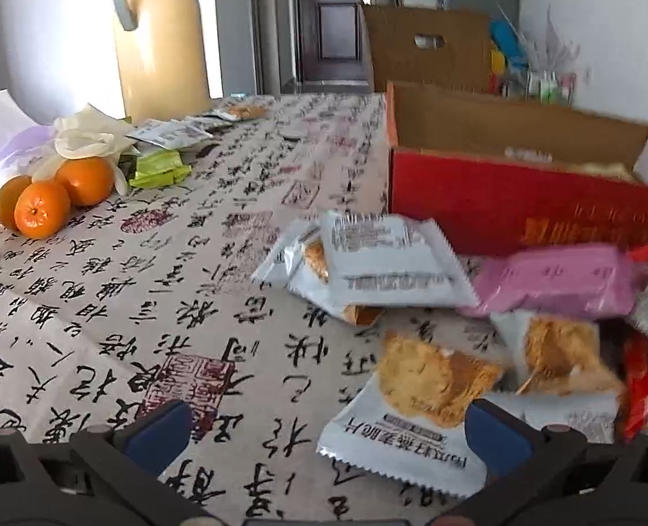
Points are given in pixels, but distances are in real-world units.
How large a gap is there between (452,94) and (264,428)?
383mm

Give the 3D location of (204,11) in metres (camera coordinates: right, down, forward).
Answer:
(-0.738, -1.586, 2.293)

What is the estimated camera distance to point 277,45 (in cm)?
370.9

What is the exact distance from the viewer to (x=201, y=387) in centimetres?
18.7

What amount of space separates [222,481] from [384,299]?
110 millimetres

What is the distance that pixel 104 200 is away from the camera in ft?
1.21

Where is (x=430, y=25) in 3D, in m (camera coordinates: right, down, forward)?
(0.298, -0.686, 1.073)

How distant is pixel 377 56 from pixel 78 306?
3.494 ft

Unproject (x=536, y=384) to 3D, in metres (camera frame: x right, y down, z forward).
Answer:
(0.084, 0.047, 0.151)

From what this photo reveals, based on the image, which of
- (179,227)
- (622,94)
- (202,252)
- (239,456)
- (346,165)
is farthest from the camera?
(622,94)

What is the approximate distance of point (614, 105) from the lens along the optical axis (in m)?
1.37

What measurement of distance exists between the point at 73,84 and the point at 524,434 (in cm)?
341.9

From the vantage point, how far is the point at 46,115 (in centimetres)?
274.5

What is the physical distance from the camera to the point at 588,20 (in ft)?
4.86

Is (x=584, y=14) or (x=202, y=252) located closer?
(x=202, y=252)

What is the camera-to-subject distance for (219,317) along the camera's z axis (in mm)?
228

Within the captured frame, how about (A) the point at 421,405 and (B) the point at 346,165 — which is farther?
(B) the point at 346,165

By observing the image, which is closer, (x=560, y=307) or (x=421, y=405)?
(x=421, y=405)

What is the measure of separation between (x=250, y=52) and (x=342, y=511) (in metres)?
3.47

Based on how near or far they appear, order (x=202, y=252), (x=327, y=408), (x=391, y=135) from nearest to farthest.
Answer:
(x=327, y=408)
(x=391, y=135)
(x=202, y=252)

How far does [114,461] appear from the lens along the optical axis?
72 millimetres

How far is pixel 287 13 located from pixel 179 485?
15.402ft

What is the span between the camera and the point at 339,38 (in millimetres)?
4234
